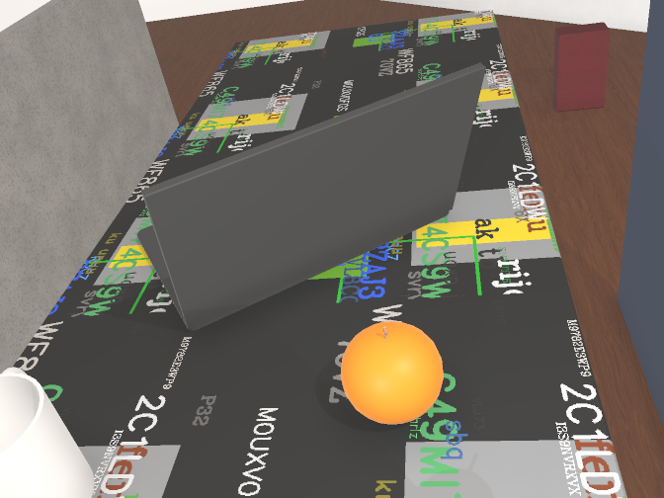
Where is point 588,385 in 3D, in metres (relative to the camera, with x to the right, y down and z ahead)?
(0.199, 0.106, 0.509)

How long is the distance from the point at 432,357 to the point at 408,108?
8.45 inches

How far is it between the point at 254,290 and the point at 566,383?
0.298 metres

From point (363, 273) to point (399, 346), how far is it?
20.1 centimetres

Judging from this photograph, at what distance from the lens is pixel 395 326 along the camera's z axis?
1.627ft

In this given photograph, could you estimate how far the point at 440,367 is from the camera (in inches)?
19.25

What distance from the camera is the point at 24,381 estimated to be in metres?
0.485

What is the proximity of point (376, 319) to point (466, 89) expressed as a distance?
8.81 inches

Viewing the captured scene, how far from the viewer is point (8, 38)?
0.962 m

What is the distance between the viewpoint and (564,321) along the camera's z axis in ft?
1.867

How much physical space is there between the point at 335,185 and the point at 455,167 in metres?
0.149

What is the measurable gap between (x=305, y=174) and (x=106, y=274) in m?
0.319

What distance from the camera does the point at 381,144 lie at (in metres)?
0.579

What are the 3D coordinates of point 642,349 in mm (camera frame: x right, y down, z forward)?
(706, 228, 1486)

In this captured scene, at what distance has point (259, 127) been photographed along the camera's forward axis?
1014mm

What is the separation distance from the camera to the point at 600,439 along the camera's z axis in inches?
18.45

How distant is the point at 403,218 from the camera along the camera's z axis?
0.689m

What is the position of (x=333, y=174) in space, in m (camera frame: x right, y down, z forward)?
(0.001, -0.065, 0.574)
